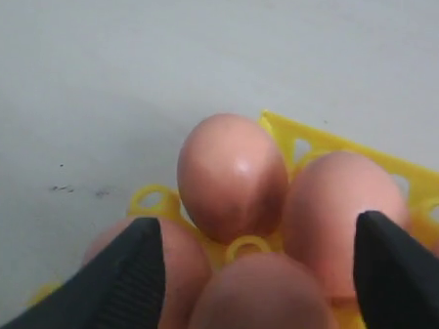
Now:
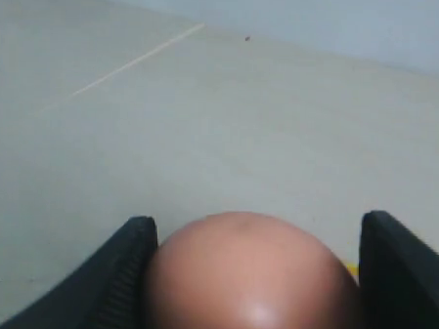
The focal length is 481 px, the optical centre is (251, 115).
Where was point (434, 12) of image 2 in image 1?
out of view
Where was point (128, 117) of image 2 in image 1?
out of view
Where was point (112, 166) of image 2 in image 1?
[43, 47]
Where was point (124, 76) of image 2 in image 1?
out of view
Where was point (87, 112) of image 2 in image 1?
out of view
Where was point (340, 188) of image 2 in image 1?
[351, 77]
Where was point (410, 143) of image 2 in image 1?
[433, 26]
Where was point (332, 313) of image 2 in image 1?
on the gripper
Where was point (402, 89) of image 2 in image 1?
out of view
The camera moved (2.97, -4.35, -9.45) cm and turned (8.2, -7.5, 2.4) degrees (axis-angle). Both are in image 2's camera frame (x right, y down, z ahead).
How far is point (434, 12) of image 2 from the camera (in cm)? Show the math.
Match in image 1: out of view, so can't triangulate
Depth by eye ≈ 45.3 cm
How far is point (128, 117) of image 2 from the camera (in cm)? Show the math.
Match in image 1: out of view, so can't triangulate
Depth by eye ≈ 56.8 cm
